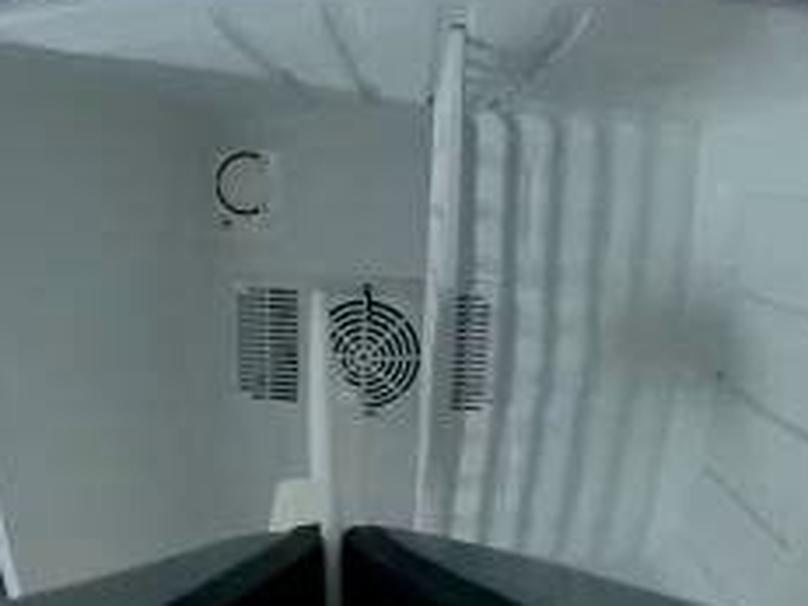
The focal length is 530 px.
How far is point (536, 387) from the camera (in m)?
0.385
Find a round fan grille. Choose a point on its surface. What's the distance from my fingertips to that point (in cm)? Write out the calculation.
Where the fingertips would meet: at (296, 508), depth ≈ 10.7 cm
Round fan grille: at (365, 341), depth ≈ 39.6 cm
Ahead = object depth - fingertip depth = 39.6 - 10.7 = 28.9 cm
Right of the fingertips ≈ 3.5 cm
Down from the fingertips ≈ 0.9 cm
Total distance = √(ahead² + right² + down²) = √(28.9² + 3.5² + 0.9²) = 29.1 cm
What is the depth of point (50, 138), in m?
0.255
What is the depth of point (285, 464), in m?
0.422
